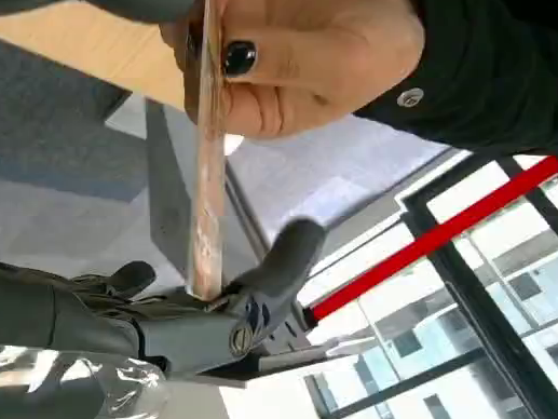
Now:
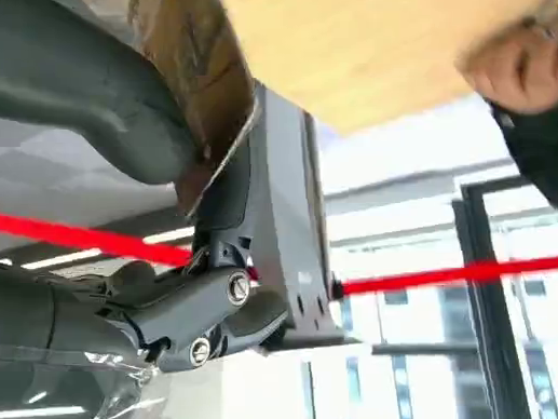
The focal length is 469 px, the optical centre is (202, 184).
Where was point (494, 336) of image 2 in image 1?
[493, 330]
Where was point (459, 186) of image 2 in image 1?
[400, 200]
